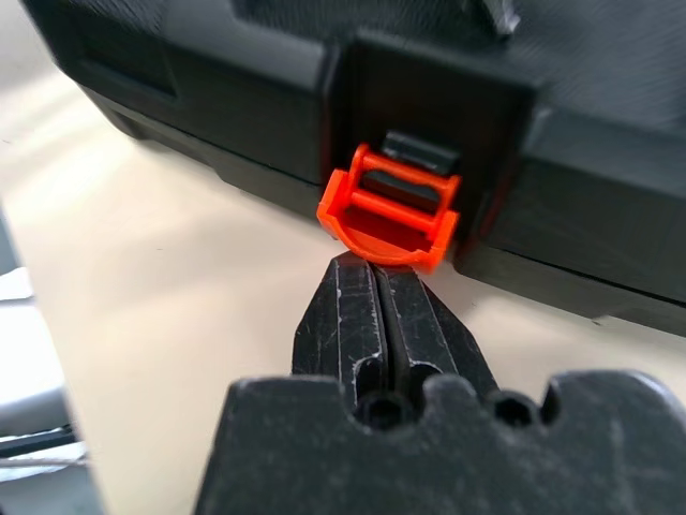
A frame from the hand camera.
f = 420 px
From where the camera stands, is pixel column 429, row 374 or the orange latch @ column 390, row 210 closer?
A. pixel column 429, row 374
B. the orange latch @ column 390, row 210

A.

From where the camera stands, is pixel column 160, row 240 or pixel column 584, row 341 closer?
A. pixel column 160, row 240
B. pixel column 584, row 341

B.

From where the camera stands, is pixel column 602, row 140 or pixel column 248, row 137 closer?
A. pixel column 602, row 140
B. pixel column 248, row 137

A.

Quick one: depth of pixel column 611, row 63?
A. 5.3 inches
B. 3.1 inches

B.

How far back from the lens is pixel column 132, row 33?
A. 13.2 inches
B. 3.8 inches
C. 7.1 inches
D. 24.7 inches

B.

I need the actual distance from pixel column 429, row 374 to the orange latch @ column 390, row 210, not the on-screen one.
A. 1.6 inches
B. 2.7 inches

A.

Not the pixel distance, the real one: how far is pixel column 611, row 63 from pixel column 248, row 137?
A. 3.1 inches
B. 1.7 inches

A.

